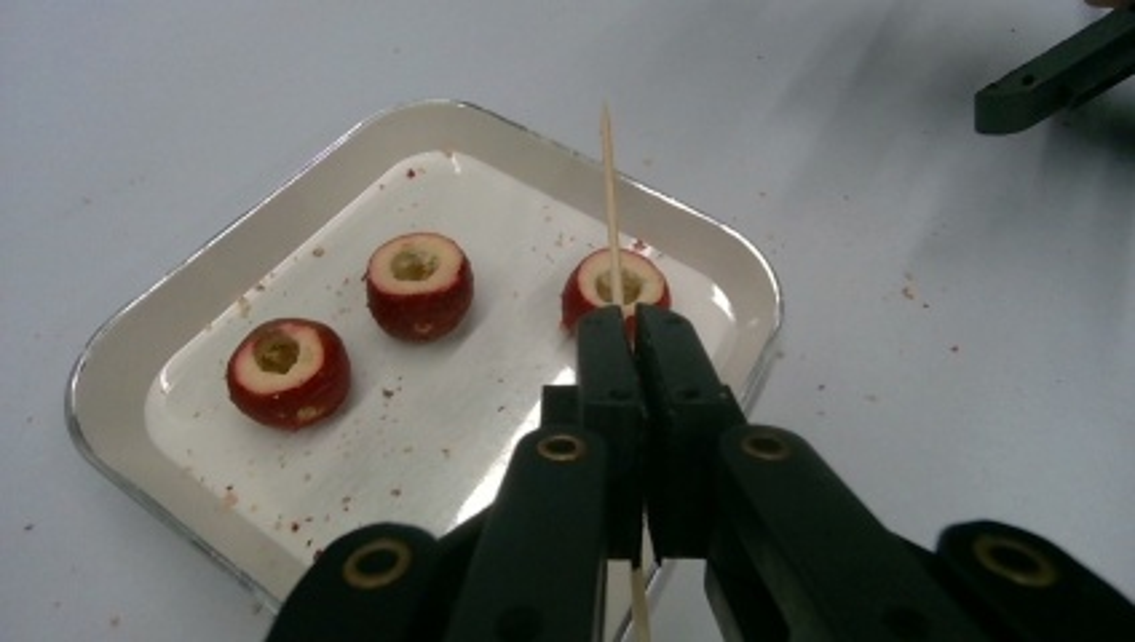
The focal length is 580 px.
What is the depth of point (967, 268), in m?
0.202
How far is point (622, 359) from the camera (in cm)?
8.1
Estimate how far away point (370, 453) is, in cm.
15.2
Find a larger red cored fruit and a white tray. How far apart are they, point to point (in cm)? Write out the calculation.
Larger red cored fruit: at (590, 287), depth ≈ 16.1 cm
White tray: at (258, 490), depth ≈ 14.6 cm
Gap in the image plane ≈ 9.9 cm
Depth gap = 16.1 − 14.6 = 1.5 cm
Distance = √(gap in the image plane² + depth gap²) = √(9.9² + 1.5²) = 10.0 cm
